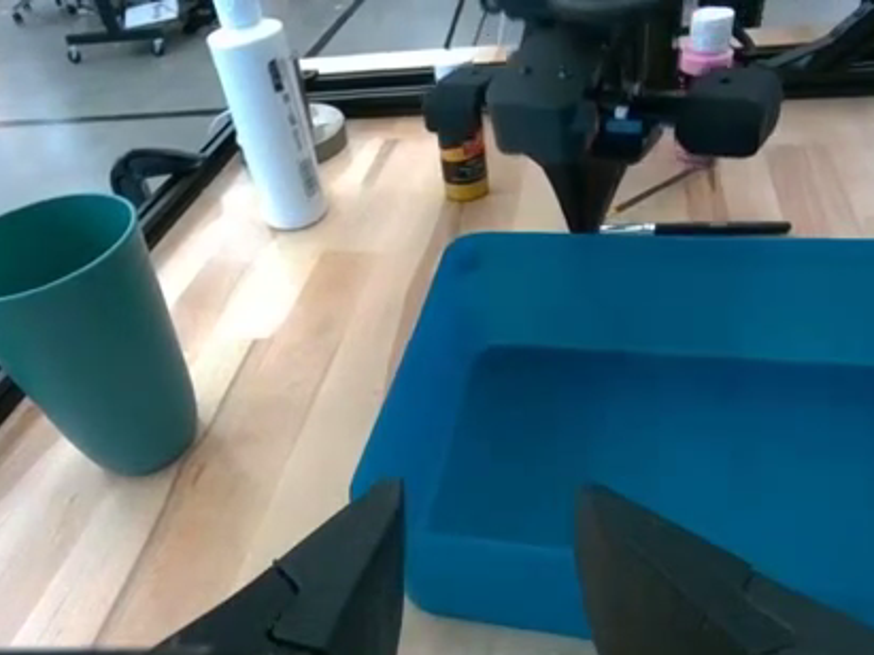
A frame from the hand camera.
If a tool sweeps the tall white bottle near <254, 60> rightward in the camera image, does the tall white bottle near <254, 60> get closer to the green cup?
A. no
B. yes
A
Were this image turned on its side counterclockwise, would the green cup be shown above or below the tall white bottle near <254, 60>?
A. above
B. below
B
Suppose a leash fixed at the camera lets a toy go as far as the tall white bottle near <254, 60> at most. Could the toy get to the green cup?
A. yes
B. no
A
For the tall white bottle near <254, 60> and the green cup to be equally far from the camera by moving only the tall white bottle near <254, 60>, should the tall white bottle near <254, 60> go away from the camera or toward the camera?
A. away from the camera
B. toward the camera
B
